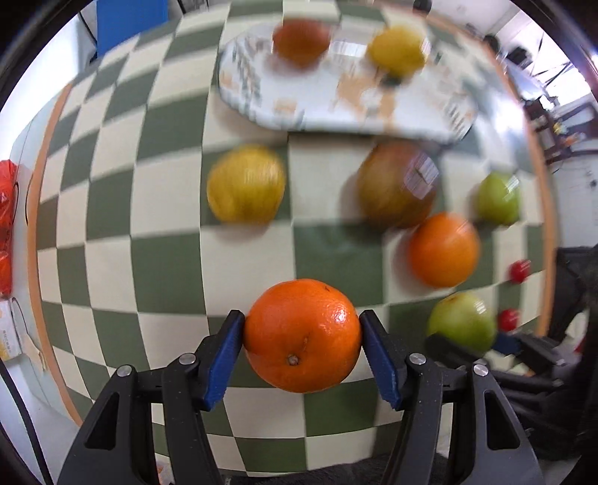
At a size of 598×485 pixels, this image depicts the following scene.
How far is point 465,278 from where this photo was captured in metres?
0.154

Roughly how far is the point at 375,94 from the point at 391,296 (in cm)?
20.1

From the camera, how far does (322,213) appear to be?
0.623ft

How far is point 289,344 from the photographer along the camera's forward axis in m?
0.094

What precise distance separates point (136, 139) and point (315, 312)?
251mm

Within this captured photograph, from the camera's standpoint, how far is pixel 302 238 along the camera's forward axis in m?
0.189

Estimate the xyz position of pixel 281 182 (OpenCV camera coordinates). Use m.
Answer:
(-0.013, -0.048, 0.150)

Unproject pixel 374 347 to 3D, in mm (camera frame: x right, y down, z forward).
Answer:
(32, 42, 91)

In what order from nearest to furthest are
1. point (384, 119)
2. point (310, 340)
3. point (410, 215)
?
point (310, 340) → point (410, 215) → point (384, 119)

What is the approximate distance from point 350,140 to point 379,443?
1.128 ft

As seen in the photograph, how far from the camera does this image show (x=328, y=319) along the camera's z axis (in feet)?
0.319

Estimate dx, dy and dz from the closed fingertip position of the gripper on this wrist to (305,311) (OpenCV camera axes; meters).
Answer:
(0.002, -0.009, -0.032)

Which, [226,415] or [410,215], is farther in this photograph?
[226,415]

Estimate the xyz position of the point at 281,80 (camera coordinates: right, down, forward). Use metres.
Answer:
(-0.018, -0.170, 0.178)

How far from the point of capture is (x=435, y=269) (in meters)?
0.154

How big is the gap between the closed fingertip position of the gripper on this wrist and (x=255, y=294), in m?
0.069

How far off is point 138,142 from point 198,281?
0.167m

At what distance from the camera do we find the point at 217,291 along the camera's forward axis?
0.612 feet

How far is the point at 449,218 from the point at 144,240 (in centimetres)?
27.0

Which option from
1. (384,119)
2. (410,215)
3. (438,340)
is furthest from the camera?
(384,119)

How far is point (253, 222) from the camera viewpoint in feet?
0.512

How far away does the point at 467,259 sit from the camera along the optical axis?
0.483ft

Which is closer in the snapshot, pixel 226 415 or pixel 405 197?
pixel 405 197

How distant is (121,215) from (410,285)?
29.4 centimetres

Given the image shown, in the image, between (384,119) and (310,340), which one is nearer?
(310,340)

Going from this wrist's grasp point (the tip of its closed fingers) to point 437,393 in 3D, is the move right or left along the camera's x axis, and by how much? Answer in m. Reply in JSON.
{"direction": "right", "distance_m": 0.043}

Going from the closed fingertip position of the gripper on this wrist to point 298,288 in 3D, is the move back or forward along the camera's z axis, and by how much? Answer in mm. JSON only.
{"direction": "back", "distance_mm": 23}
